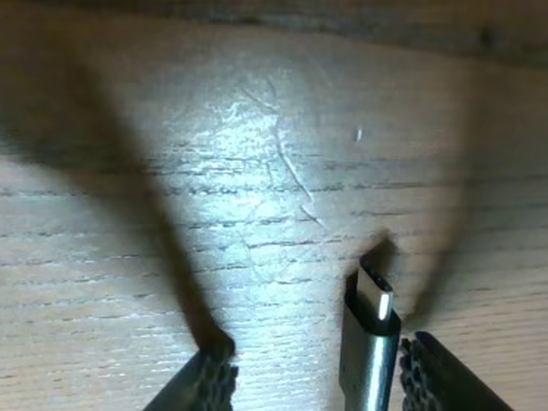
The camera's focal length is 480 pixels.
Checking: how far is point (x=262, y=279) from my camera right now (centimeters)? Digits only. 7.8
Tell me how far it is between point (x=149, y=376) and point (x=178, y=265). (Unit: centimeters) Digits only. 4.0
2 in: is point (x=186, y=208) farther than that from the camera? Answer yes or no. Yes
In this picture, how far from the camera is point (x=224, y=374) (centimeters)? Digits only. 9.8
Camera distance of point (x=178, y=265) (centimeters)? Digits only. 7.3
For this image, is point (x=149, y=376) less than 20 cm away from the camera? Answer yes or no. Yes
